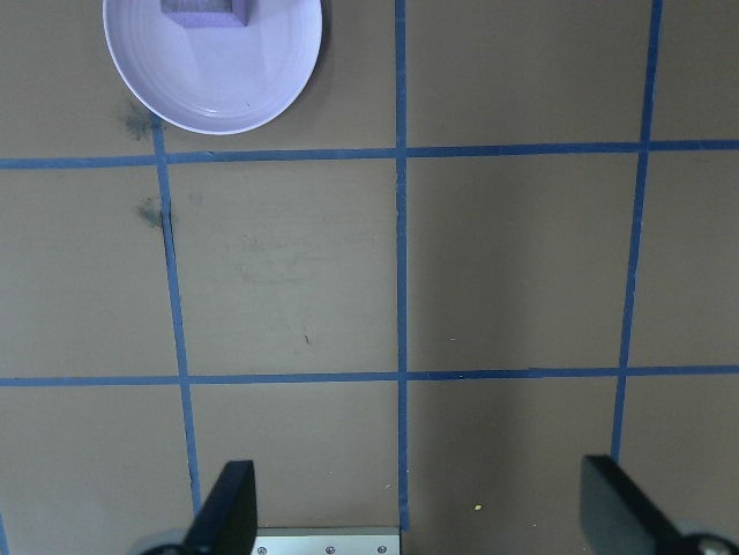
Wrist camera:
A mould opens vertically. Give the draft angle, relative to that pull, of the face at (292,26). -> approx. 76 degrees
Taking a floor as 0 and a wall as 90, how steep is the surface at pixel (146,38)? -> approx. 14 degrees
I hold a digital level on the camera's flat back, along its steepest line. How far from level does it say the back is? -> approx. 13 degrees
